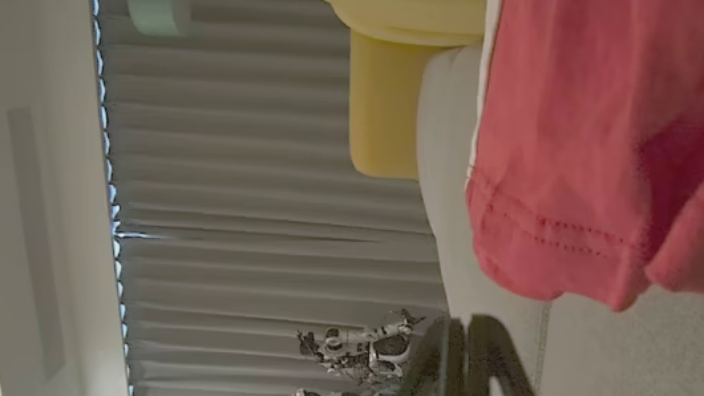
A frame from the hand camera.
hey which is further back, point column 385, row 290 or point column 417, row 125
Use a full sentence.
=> In terms of distance to the camera, between point column 385, row 290 and point column 417, row 125 the larger belongs to point column 385, row 290.
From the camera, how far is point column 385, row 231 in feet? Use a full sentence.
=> The distance between the lens and point column 385, row 231 is 13.2 ft.
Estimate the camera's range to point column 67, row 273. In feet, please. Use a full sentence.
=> In camera coordinates, point column 67, row 273 has a depth of 13.6 ft.
